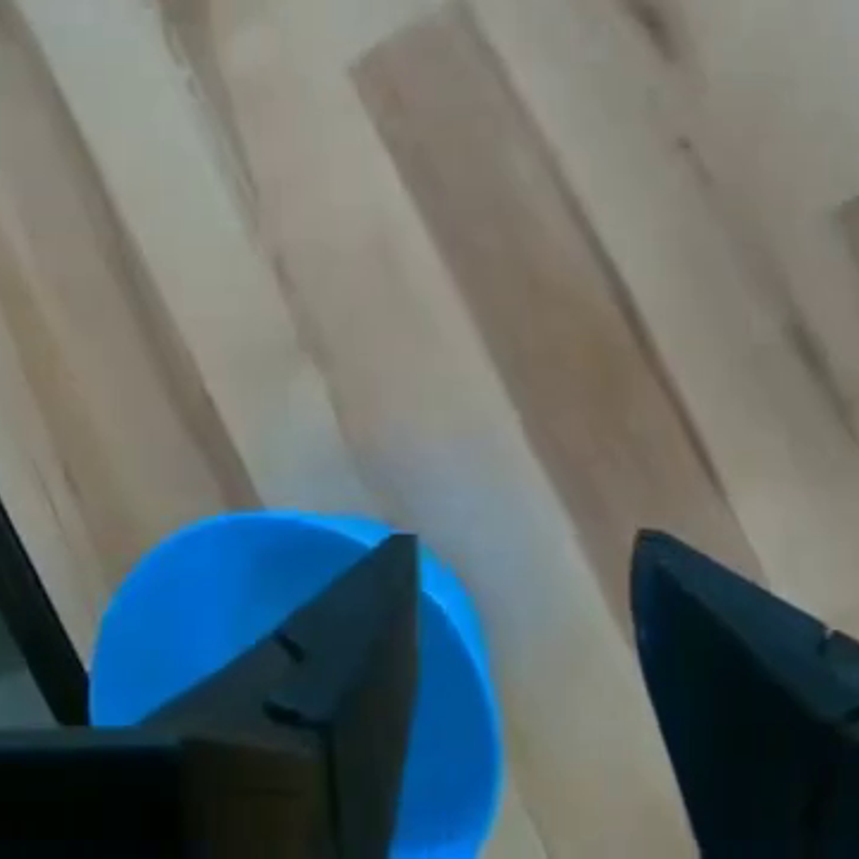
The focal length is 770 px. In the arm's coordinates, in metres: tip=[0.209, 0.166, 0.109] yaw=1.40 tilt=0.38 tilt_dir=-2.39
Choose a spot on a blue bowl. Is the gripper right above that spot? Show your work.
Blue bowl: pixel (215, 585)
Where the gripper would land: (624, 443)
Error right in the image ≈ -0.107 m
Error up in the image ≈ -0.040 m
Image right, in the arm's axes = (cos(yaw), sin(yaw)) = (cos(1.40), sin(1.40)) = (0.170, 0.985)
Image up, in the arm's axes = (-sin(yaw), cos(yaw)) = (-0.985, 0.170)
Move = error right × image right + error up × image up = -0.107 × (0.170, 0.985) + (-0.040) × (-0.985, 0.170) = (0.021, -0.112) m
New position = tip + move = (0.209, 0.166) + (0.021, -0.112) = (0.230, 0.054) m
Distance to move = √(0.021² + (-0.112)²) = 0.114 m
Lined up (within 0.02 m)? 0.114 ≥ 0.02, so no
